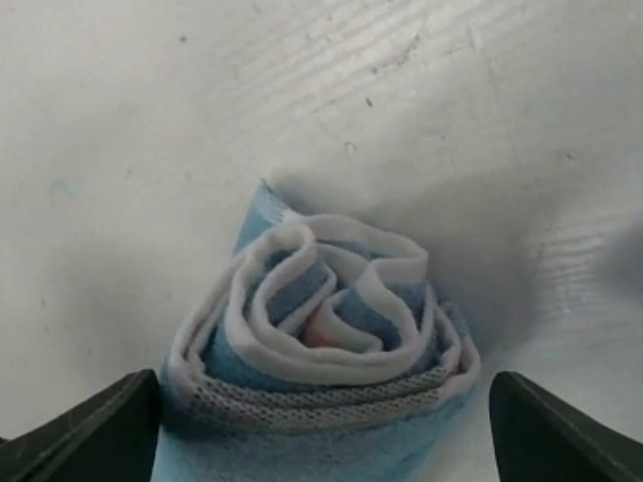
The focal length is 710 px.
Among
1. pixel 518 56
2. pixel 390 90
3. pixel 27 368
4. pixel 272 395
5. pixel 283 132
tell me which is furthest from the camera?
pixel 27 368

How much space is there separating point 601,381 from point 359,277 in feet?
0.224

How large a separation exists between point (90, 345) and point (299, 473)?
188 mm

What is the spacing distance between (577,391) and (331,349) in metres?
0.074

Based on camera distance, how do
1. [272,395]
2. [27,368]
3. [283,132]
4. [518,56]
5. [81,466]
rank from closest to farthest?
[81,466], [272,395], [518,56], [283,132], [27,368]

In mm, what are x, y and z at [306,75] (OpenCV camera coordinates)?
(-4, -44, 195)

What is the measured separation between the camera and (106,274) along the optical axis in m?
0.282

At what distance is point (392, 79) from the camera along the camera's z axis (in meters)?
0.180

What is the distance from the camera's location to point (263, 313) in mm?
144

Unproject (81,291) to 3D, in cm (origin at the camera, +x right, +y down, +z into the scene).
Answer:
(-10.2, 2.2, 29.7)

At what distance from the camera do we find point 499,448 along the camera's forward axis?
0.462 ft

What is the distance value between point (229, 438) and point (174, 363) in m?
0.019

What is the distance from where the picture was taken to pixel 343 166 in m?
0.198

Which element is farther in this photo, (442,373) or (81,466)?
(442,373)

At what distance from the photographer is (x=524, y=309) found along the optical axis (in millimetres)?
179

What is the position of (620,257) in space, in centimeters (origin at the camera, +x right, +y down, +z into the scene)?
(6.9, 0.4, 16.1)

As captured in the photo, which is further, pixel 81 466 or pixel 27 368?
pixel 27 368

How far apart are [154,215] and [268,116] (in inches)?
2.70

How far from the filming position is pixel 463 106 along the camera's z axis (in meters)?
0.172

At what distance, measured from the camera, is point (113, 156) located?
0.834ft

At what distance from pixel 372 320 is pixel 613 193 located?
0.200ft

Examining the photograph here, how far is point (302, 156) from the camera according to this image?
205 millimetres

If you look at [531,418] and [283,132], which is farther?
[283,132]
